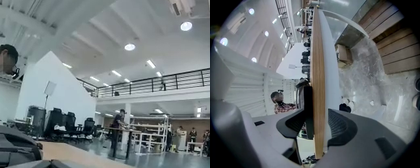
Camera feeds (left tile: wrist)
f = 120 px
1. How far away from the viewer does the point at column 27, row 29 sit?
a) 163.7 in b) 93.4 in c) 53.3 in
b) 93.4 in
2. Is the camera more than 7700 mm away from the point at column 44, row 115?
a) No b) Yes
a) No
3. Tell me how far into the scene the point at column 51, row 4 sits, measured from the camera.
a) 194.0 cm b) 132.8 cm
a) 194.0 cm
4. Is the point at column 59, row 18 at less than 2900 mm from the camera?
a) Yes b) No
a) Yes
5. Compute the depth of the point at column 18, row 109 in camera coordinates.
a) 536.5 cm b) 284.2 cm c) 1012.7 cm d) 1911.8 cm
b) 284.2 cm
